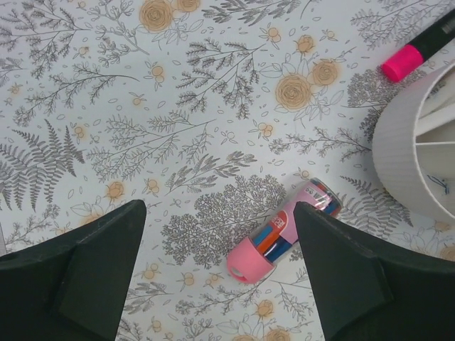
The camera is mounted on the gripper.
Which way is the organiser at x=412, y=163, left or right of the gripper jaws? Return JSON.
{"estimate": "right"}

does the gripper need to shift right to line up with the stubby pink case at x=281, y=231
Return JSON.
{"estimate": true}

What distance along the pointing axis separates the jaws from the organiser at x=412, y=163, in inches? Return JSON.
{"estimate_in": 2.5}

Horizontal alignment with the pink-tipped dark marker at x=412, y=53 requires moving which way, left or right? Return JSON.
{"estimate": "right"}

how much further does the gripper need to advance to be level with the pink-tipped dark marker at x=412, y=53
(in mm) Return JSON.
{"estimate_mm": 200}

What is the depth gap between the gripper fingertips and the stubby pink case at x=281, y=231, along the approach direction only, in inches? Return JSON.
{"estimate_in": 2.0}

